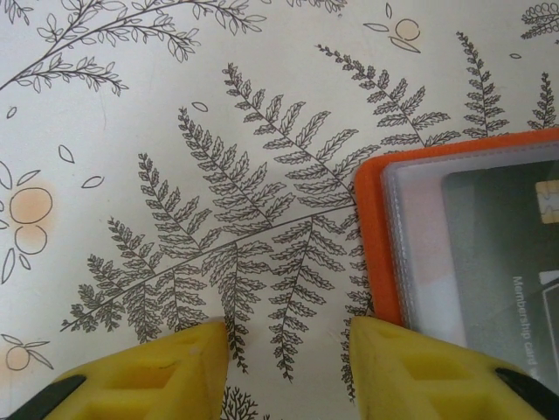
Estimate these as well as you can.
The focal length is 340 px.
What's the distance to the pale fern-printed tablecloth @ [130, 131] from the camera position? [centimeters] Leave out the unit.
10.2

I'd like the distance from the camera to the spot at [403, 110]. [centimeters] Leave out the unit.
10.2

Along the viewing direction, how far away is the spot at [408, 277]? [centimeters] Leave out the unit.
8.8

